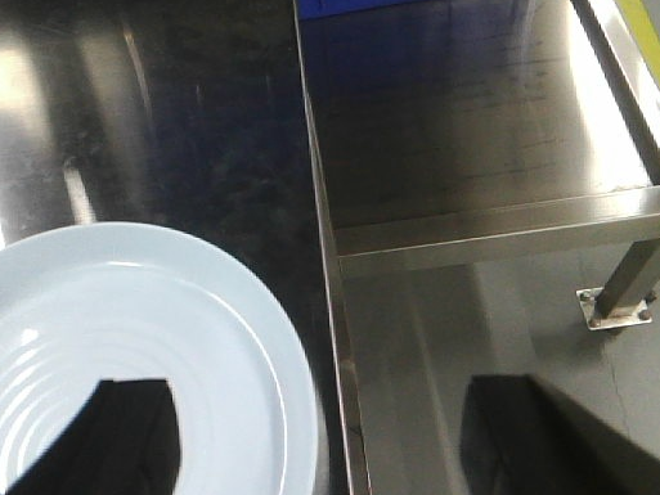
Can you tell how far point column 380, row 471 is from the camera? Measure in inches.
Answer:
39.6 inches, roughly.
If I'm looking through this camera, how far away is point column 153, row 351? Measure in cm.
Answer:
Around 25.8 centimeters.
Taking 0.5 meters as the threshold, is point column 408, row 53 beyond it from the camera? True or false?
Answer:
true
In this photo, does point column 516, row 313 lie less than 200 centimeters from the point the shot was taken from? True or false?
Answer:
true
